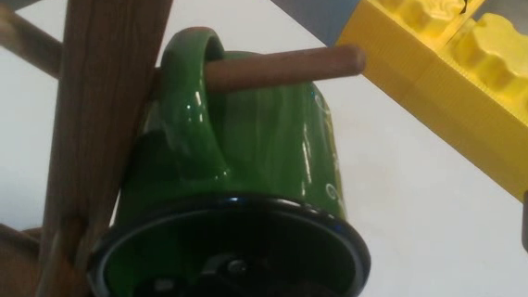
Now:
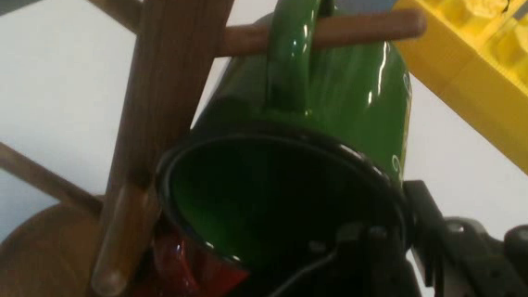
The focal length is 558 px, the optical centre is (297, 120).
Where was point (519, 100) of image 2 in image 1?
[481, 100]
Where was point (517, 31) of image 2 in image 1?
[475, 32]
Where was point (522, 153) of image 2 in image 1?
[488, 152]
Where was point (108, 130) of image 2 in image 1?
hidden
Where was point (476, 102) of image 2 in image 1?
[440, 104]
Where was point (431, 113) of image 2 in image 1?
[391, 120]
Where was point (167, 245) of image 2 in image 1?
hidden
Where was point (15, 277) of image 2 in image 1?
out of view
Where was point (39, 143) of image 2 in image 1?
out of view
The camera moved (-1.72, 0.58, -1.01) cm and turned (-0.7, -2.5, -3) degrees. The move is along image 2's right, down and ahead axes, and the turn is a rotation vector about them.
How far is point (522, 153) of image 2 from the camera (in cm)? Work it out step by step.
Same point in image 1: (488, 152)
Lens distortion: small
Without the rotation = (488, 152) rotated by (0.7, 2.5, 3) degrees = (514, 156)
Disparity in x = 514 − 522 = -8 px, too small to triangulate
Depth ≈ 92.5 cm
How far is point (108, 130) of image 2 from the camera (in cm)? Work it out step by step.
Same point in image 1: hidden, so can't triangulate
Depth ≈ 45.0 cm
